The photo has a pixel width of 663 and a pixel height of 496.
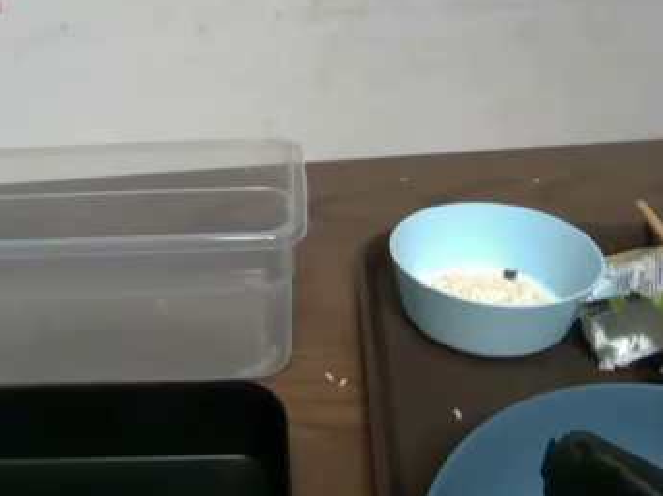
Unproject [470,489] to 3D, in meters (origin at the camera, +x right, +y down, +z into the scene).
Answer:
(0.054, 0.095, 0.257)

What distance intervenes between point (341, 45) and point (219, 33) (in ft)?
0.36

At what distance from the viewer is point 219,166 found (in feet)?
1.34

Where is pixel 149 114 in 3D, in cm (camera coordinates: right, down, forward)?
(-17.2, -12.6, 57.6)

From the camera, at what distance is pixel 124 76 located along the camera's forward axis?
554 mm

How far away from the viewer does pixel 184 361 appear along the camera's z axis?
34.9 centimetres

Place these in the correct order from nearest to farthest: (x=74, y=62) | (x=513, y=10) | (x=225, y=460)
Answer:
1. (x=225, y=460)
2. (x=74, y=62)
3. (x=513, y=10)

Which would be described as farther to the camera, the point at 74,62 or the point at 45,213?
the point at 74,62

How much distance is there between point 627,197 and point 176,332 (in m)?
0.41

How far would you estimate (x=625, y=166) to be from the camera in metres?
0.62

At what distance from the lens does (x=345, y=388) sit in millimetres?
351

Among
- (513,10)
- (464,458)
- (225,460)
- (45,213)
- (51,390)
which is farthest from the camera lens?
(513,10)

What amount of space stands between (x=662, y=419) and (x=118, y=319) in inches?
10.11

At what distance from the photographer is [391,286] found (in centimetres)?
43.5

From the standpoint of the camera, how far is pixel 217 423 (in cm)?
29.6

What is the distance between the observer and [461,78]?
607mm

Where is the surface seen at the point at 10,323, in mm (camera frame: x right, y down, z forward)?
(-174, 41, 320)

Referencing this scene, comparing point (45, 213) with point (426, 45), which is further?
point (426, 45)

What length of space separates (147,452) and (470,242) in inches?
9.79

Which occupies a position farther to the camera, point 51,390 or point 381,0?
point 381,0

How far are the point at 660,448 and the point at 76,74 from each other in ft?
1.69

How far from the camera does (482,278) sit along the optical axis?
421 mm
